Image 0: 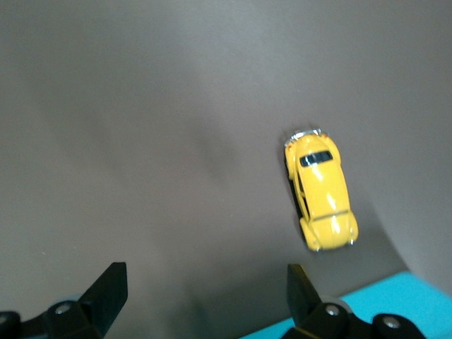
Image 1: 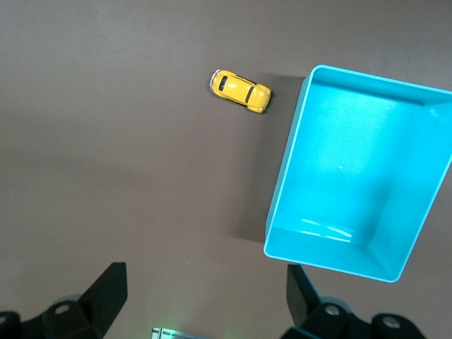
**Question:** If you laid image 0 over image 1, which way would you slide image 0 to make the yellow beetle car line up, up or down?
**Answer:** up

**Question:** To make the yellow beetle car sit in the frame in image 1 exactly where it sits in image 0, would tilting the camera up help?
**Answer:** yes

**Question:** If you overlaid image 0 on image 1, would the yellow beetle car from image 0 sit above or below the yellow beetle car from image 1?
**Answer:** below

